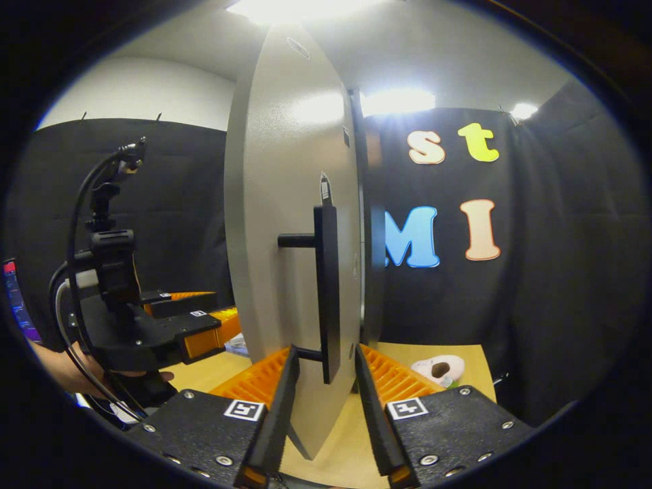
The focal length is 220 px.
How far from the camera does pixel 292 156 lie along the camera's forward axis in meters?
0.157

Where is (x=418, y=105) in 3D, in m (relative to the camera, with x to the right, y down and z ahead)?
(0.572, -0.979, 0.981)

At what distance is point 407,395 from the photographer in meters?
0.066

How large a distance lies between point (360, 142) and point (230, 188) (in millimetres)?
391

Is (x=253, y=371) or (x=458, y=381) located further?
(x=458, y=381)

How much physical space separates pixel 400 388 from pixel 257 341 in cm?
8.7

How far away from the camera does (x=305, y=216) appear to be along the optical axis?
0.580 feet

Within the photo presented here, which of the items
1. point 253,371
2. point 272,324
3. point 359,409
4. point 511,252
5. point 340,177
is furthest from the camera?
point 511,252

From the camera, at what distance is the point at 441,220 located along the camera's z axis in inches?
33.46

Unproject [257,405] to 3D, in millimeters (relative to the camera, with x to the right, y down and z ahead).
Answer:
(-27, 73, 60)

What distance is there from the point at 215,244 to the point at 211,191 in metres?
0.314

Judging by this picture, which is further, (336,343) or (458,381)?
(458,381)

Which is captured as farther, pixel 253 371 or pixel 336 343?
pixel 336 343

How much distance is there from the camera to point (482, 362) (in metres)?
0.506

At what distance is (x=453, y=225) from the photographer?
82.6 centimetres

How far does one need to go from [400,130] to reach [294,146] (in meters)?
1.140

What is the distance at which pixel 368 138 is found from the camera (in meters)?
0.433

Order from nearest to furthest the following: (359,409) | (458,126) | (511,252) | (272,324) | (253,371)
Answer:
(253,371) < (272,324) < (359,409) < (511,252) < (458,126)

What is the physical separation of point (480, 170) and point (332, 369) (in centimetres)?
112.0

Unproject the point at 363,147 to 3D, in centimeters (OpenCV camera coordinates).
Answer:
(7.8, -23.3, 41.2)

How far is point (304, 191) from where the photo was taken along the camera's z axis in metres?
0.179

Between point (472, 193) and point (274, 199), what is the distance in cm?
100.0

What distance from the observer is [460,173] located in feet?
2.756
